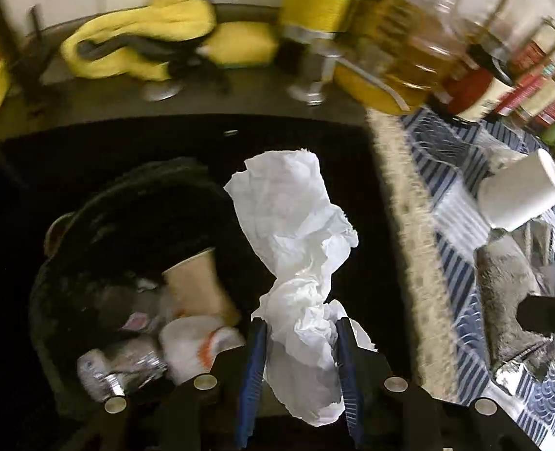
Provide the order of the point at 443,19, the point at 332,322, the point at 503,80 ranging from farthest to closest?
the point at 503,80, the point at 443,19, the point at 332,322

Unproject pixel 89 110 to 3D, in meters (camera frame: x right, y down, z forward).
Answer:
(-0.179, -0.112, 0.229)

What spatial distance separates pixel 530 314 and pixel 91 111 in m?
0.363

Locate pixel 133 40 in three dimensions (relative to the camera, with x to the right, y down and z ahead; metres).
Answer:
(-0.140, -0.177, 0.221)

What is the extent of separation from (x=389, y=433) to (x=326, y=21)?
0.954 ft

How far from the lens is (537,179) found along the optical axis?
0.656ft

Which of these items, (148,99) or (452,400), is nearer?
(452,400)

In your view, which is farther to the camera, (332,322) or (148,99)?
(148,99)

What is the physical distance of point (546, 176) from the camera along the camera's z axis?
19.2cm

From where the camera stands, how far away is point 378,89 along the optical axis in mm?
261

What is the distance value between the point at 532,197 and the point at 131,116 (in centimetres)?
38.0

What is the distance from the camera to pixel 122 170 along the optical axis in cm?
28.5

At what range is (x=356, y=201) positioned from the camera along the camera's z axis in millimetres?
267

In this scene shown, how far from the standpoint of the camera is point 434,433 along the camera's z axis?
5.0 centimetres

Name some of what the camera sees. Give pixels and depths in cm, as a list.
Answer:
- black trash bin [73,239]: 25.0 cm
- white paper cup [521,193]: 21.9 cm
- yellow cloth [141,32]: 22.0 cm
- crumpled white paper towel [297,239]: 11.9 cm
- brown paper cup [197,285]: 29.8 cm

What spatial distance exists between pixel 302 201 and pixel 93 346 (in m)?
0.282

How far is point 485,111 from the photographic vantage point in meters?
0.280

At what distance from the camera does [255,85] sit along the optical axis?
269 mm
